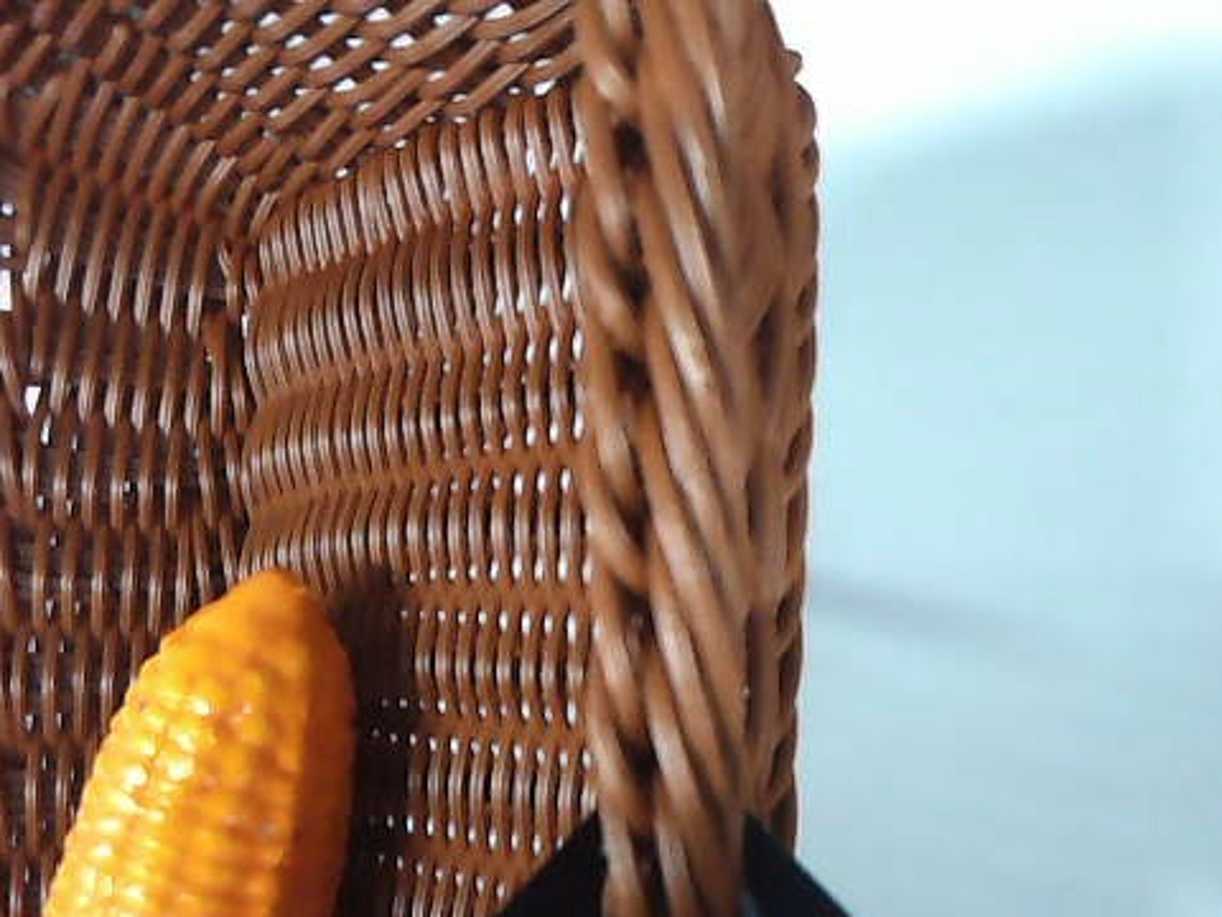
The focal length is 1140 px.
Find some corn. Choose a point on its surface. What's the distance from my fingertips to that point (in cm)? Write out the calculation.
Where the fingertips would meet: at (668, 829), depth ≈ 13.4 cm
Corn: at (194, 829), depth ≈ 18.0 cm
Forward = object depth − fingertip depth = 18.0 − 13.4 = 4.6 cm
Right of the fingertips ≈ -7.4 cm
Down from the fingertips ≈ 0.9 cm
Straight-line distance = √(forward² + right² + down²) = √(4.6² + (-7.4)² + 0.9²) = 8.8 cm
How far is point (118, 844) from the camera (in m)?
0.179
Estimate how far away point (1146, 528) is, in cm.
28.2
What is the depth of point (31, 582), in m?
0.222
